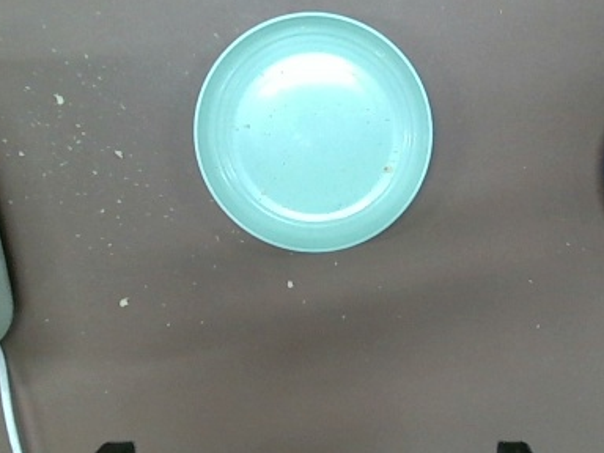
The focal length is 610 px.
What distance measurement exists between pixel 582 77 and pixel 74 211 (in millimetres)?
461

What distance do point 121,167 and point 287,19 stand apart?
0.190 m

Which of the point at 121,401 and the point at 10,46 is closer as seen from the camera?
the point at 10,46

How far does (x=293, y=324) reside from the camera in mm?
566

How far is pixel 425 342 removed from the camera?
56.5 centimetres

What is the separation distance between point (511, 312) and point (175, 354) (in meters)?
0.315

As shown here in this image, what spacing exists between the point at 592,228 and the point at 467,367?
0.174 meters

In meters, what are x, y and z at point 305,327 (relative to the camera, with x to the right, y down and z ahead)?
(0.005, 0.094, 0.565)

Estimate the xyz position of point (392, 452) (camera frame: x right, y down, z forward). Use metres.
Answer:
(0.089, 0.220, 0.588)

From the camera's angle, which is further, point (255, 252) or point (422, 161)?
point (255, 252)

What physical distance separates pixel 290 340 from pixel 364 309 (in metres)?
0.074

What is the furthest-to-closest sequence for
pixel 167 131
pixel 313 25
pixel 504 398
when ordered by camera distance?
pixel 504 398 > pixel 167 131 > pixel 313 25

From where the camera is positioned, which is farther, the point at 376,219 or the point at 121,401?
the point at 121,401

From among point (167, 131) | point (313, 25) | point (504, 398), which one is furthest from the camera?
point (504, 398)

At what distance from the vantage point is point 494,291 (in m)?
0.553

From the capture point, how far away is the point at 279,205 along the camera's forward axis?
539mm

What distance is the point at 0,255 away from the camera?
1.770 ft

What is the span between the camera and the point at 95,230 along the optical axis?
1.816ft

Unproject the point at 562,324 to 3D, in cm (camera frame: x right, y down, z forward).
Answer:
(24.7, 9.3, 55.8)

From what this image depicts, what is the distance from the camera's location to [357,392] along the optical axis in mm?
577

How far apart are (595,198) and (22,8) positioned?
519 mm

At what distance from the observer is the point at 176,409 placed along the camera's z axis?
58.6cm

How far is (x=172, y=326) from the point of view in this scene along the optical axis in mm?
569
